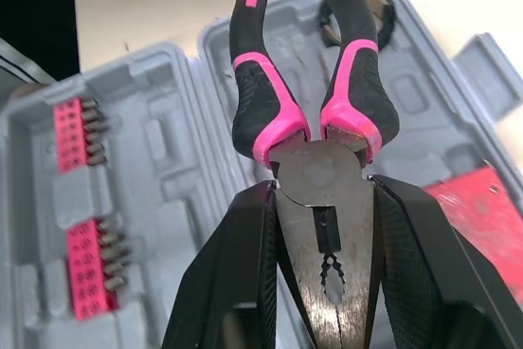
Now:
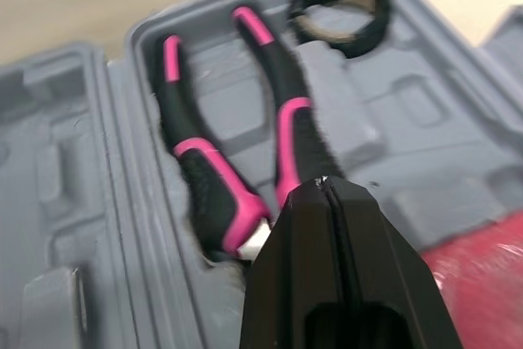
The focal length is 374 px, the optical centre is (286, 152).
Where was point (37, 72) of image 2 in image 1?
[138, 66]
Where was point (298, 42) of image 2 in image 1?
[325, 46]
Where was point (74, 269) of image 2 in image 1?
[183, 201]
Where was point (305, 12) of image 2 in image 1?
[329, 22]
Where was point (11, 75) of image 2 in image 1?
[120, 68]
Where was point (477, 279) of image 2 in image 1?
hidden
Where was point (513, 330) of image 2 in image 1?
hidden
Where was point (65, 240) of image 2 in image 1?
[170, 183]
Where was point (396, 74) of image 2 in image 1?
[393, 73]
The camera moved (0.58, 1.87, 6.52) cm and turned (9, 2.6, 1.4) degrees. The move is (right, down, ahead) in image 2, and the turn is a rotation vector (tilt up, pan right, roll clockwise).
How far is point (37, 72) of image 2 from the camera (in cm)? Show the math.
Match in image 1: (138, 66)
Lens distortion: small
Corrected for the turn = (138, 66) rotated by (-9, -2.6, -1.4) degrees = (120, 129)
Shift in x = 120 - 37 = 83 px
Pixels from centre = 120 - 286 = -166 px
Depth = (focal length * move right - pixels from centre * move ahead) / shift = (374 * 0.58 - (-166) * 6.52) / 83 = (216.92 - (-1082.32)) / 83 = 1299.24 / 83 = 15.7 cm
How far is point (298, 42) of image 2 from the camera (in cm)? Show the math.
Match in image 1: (325, 46)
Lens distortion: small
Corrected for the turn = (325, 46) rotated by (-9, -2.6, -1.4) degrees = (305, 107)
Shift in y = 107 - 42 = 65 px
Pixels from centre = 107 - 152 = -45 px
Depth = (focal length * move down - pixels from centre * move ahead) / shift = (374 * 1.87 - (-45) * 6.52) / 65 = (699.38 - (-293.4)) / 65 = 992.78 / 65 = 15.3 cm
